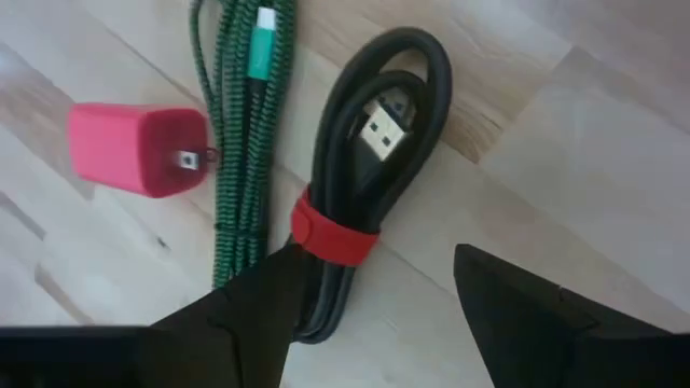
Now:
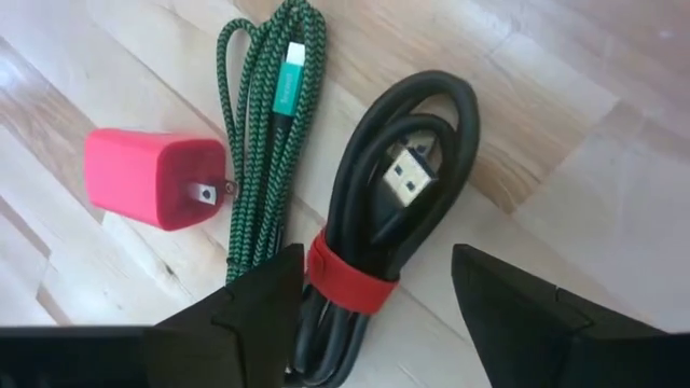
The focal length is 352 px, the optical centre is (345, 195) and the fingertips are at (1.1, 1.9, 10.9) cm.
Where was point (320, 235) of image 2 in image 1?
[303, 196]
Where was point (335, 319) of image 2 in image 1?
[324, 276]
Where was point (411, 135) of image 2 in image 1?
[386, 92]
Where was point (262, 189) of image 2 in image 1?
[243, 154]
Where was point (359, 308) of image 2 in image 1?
[344, 262]
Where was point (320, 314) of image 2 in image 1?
[310, 271]
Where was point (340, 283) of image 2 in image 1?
[325, 241]
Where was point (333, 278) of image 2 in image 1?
[319, 236]
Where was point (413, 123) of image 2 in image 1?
[388, 80]
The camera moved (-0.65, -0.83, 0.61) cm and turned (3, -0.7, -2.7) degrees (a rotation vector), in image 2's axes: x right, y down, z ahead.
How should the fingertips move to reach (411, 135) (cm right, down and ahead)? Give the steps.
In image 1: (386, 92)
Lens distortion: small
Without the rotation = (386, 92) rotated by (-3, 0.7, 2.7) degrees = (394, 114)
Shift in y = 114 − 135 = -21 px
Pixels from centre = 114 − 195 = -81 px
Depth = (focal length × move down − pixels from centre × move ahead) / shift = (352 × (-0.83) − (-81) × 0.61) / (-21) = (-292.16 − (-49.41)) / (-21) = -242.75 / (-21) = 11.6 cm
Right of the camera = (x − centre x) × depth / focal length = (411 − 345) × 11.6 / 352 = 2.2 cm
Down from the camera = (y − centre y) × depth / focal length = (135 − 195) × 11.6 / 352 = -2.0 cm
From the fingertips = (right, down, depth) − fingertips = (2.2, -2.0, 11.6) − (1.1, 1.9, 10.9) = (1.1, -3.9, 0.7) cm
If I closed now, would that point be between the fingertips? no
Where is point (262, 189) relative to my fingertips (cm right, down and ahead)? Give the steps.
In image 1: (243, 154)
Lens distortion: small
Without the rotation = (243, 154) rotated by (-3, 0.7, 2.7) degrees = (250, 168)
Shift in y = 168 − 189 = -21 px
Pixels from centre = 168 − 195 = -27 px
Depth = (focal length × move down − pixels from centre × move ahead) / shift = (352 × (-0.83) − (-27) × 0.61) / (-21) = (-292.16 − (-16.47)) / (-21) = -275.69 / (-21) = 13.1 cm
Right of the camera = (x − centre x) × depth / focal length = (262 − 345) × 13.1 / 352 = -3.1 cm
Down from the camera = (y − centre y) × depth / focal length = (189 − 195) × 13.1 / 352 = -0.2 cm
From the fingertips = (right, down, depth) − fingertips = (-3.1, -0.2, 13.1) − (1.1, 1.9, 10.9) = (-4.2, -2.1, 2.2) cm
If I closed now, would that point be between the fingertips? no
